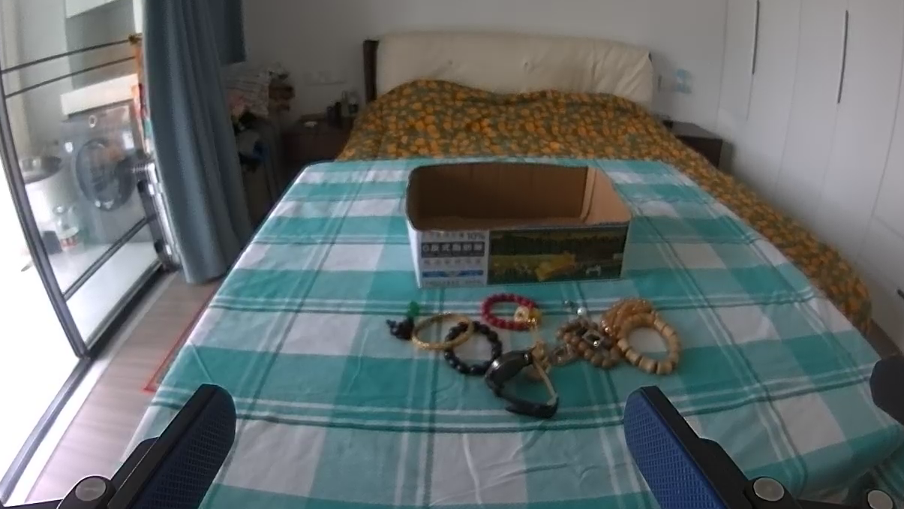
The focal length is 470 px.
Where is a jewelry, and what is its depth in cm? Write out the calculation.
Position in the image: (526, 320)
Opposite edges: (481, 311), (539, 311)
Apparent span = 539 - 481 = 58 px
Actual span ≈ 6.6 cm
Depth = focal length * actual span / apparent span = 470 * 6.6 / 58 = 53.5 cm
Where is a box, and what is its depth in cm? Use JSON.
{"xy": [484, 239], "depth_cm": 54.6}
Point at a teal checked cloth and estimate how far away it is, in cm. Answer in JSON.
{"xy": [371, 459], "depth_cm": 35.3}
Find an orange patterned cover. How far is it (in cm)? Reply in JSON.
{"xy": [417, 117], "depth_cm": 228.1}
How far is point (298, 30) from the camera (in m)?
2.511
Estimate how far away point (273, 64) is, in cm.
254.0
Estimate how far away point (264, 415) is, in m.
0.392
